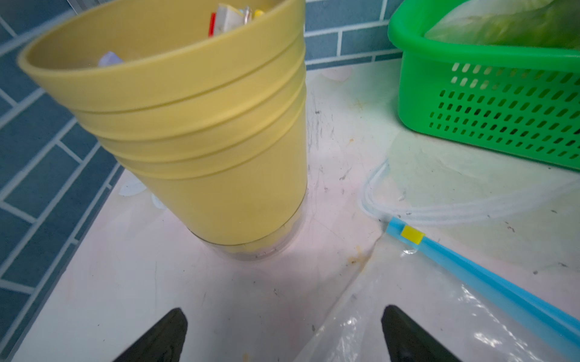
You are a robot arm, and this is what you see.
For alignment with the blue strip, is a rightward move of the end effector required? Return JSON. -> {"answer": true}
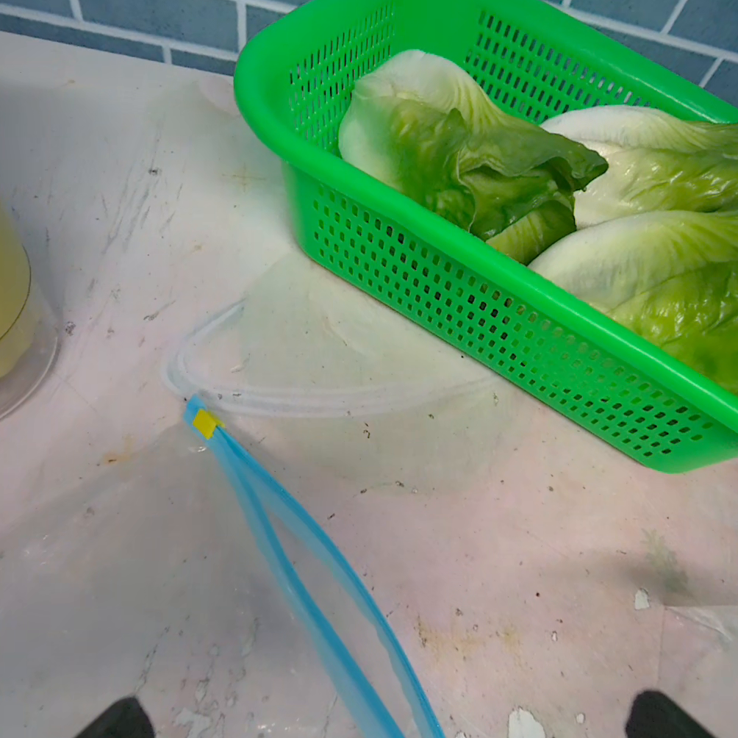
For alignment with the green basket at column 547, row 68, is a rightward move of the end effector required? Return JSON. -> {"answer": true}
